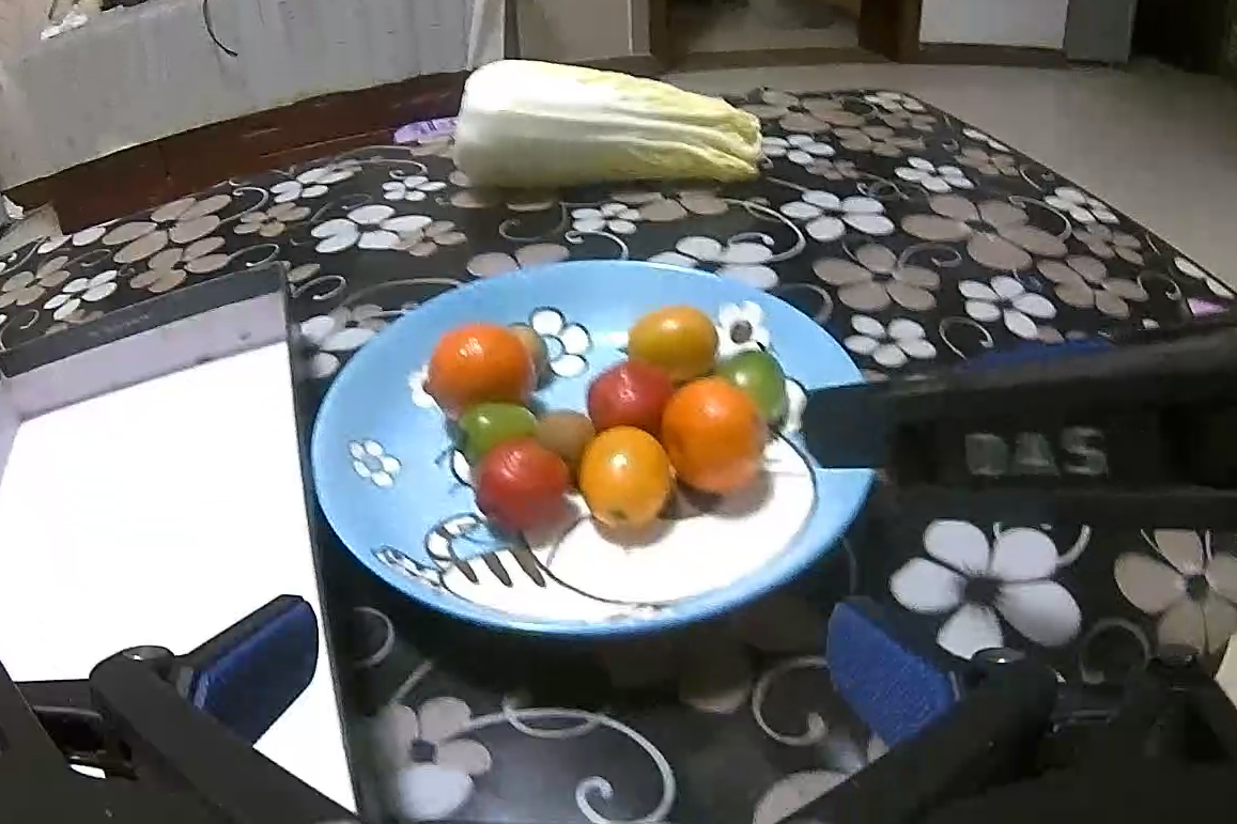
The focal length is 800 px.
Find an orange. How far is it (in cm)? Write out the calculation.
Location: (710, 430)
Endpoints: (692, 383), (738, 489)
Size in pixels = √((738 − 692)² + (489 − 383)²) = 116 px
Real size ≈ 4.0 cm
Distance = focal length × real size / size in pixels = 800 × 4.0 / 116 = 27.6 cm
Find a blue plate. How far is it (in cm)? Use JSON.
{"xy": [395, 493], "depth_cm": 29.5}
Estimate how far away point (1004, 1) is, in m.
2.399
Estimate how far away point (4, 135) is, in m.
1.761
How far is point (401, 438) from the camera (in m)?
0.318
